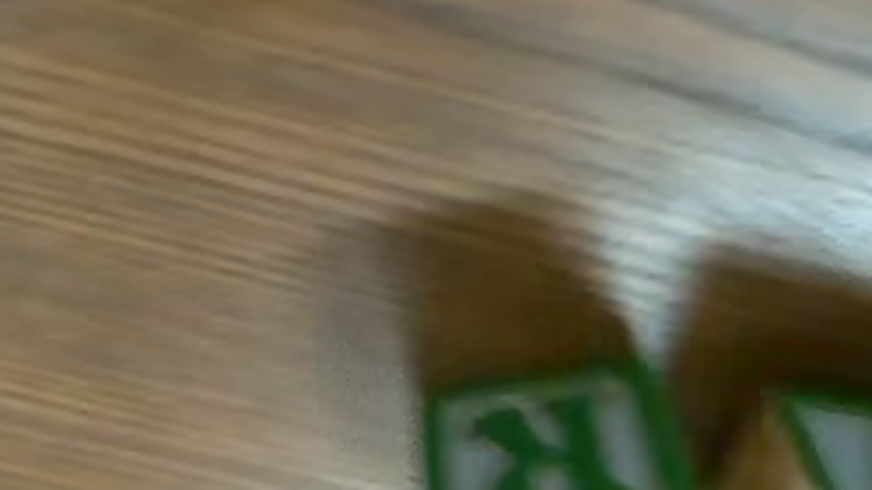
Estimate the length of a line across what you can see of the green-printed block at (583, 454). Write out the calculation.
Physical size ≈ 3.0 cm
Endpoints: (426, 478), (682, 439)
Size in the image = √((682 − 426)² + (478 − 439)²) = 259 px
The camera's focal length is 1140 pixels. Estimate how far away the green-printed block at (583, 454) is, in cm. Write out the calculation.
Distance from the camera = focal length × physical size / size in the image = 1140 × 3.0 / 259 = 13.2 cm
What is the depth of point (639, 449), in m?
0.131
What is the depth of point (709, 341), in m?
0.143
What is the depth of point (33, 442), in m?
0.154
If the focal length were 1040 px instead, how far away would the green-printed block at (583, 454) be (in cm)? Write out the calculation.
Distance from the camera = focal length × physical size / size in the image = 1040 × 3.0 / 259 = 12.0 cm
